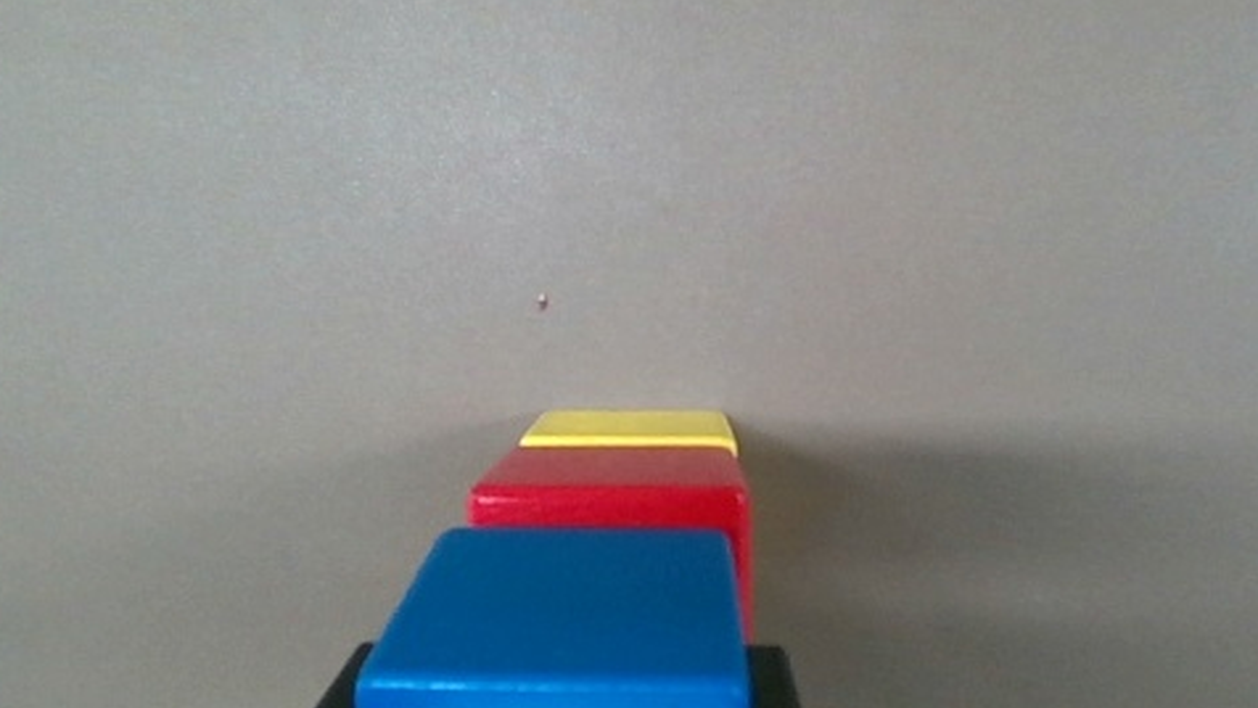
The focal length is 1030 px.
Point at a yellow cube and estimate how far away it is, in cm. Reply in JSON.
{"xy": [558, 426], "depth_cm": 25.3}
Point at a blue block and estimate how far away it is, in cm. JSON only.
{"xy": [551, 690], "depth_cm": 12.2}
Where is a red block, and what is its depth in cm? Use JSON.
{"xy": [627, 487], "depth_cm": 18.1}
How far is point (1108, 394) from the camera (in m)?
0.270
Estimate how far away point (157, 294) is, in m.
0.279
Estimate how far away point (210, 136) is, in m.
0.277
